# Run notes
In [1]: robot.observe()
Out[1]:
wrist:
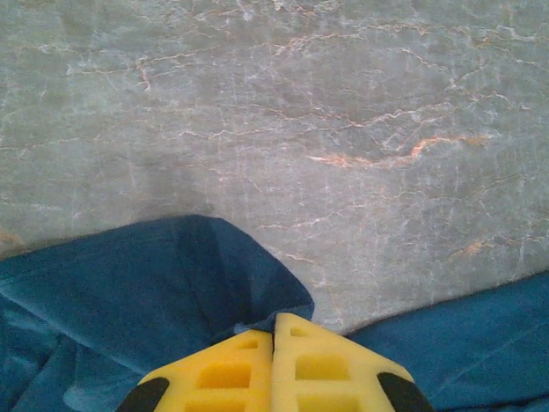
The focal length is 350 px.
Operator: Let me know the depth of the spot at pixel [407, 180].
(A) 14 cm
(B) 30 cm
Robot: (B) 30 cm
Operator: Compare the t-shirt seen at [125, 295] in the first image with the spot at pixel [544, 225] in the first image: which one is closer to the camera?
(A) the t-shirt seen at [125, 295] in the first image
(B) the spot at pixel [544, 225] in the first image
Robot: (A) the t-shirt seen at [125, 295] in the first image
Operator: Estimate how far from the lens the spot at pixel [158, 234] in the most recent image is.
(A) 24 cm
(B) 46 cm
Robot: (A) 24 cm
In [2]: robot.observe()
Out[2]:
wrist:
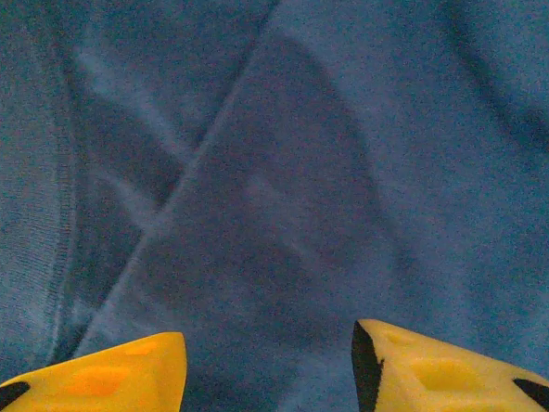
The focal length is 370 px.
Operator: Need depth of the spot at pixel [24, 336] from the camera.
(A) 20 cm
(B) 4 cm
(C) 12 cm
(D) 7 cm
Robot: (C) 12 cm
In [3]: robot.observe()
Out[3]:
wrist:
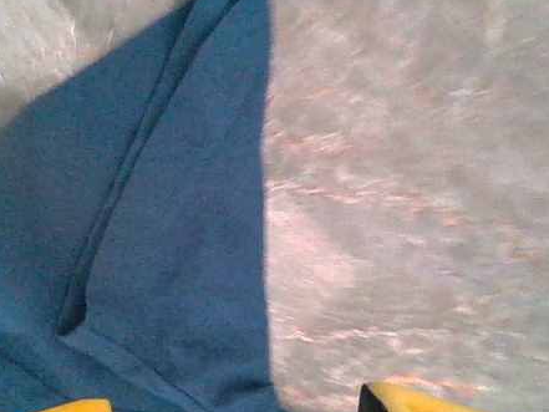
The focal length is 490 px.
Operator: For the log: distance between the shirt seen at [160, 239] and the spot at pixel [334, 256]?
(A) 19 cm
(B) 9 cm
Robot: (B) 9 cm
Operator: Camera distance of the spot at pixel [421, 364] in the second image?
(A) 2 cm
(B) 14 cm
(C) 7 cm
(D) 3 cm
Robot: (C) 7 cm
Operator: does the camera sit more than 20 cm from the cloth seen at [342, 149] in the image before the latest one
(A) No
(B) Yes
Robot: (A) No
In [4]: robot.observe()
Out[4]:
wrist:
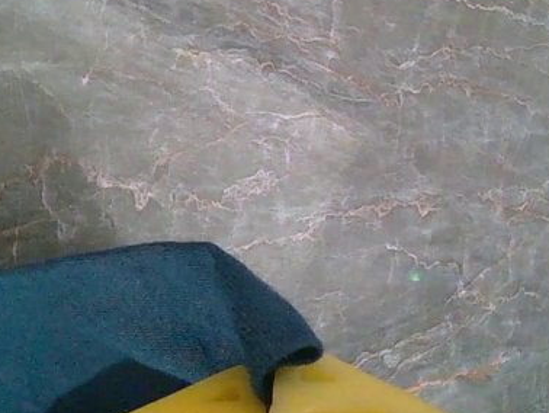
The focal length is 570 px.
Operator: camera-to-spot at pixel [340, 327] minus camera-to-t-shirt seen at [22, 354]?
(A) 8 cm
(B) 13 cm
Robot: (A) 8 cm
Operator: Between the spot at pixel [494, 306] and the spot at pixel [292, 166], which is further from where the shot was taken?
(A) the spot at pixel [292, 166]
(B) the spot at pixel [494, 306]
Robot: (B) the spot at pixel [494, 306]
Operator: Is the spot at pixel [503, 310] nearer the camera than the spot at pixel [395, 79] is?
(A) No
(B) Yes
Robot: (A) No
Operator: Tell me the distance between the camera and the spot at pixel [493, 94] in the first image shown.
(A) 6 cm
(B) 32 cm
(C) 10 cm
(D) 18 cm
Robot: (B) 32 cm
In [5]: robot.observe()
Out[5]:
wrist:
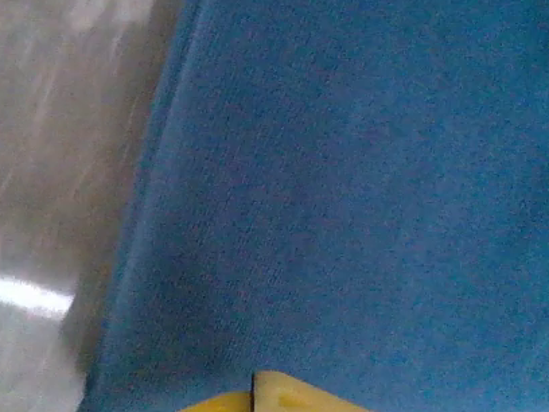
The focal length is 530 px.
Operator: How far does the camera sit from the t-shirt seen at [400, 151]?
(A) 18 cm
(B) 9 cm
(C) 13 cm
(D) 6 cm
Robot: (C) 13 cm
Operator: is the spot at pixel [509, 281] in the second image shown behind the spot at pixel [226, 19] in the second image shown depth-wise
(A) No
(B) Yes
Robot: (B) Yes
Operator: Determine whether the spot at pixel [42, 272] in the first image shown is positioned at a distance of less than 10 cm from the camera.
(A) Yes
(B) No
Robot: (B) No
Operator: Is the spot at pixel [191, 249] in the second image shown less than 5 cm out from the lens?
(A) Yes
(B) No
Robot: (B) No
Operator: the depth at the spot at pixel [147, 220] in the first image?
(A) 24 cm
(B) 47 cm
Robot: (A) 24 cm
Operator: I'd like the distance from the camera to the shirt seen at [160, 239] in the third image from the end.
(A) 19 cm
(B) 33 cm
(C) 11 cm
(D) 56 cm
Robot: (A) 19 cm
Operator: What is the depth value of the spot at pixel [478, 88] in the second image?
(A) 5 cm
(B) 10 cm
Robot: (B) 10 cm
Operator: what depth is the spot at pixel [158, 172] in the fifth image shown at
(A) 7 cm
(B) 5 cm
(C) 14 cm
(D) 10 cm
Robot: (D) 10 cm
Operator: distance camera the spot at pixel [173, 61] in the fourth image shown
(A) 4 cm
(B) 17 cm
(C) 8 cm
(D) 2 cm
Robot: (B) 17 cm
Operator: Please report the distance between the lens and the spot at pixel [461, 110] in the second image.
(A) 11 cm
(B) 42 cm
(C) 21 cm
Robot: (A) 11 cm
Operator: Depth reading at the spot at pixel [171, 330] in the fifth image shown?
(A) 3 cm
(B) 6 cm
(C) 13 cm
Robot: (C) 13 cm
